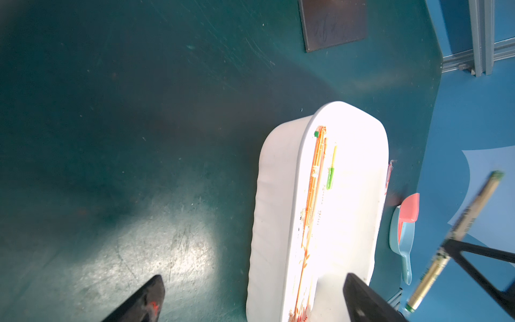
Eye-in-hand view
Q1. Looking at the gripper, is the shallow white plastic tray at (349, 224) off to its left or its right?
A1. right

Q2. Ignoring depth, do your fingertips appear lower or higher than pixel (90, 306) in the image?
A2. higher

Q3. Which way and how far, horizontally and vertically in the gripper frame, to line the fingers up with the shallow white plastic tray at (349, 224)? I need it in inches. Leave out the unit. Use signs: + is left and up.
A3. [-5.0, -3.2]

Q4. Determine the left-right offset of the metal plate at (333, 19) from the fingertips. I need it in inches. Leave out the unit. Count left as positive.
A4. -3.6

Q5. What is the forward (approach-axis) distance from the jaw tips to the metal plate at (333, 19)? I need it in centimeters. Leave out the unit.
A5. 20.0

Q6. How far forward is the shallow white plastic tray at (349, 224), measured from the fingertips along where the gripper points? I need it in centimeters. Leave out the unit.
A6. 12.0

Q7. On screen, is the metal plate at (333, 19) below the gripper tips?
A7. no

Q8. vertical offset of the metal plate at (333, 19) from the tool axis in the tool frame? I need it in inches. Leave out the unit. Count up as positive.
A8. 5.5

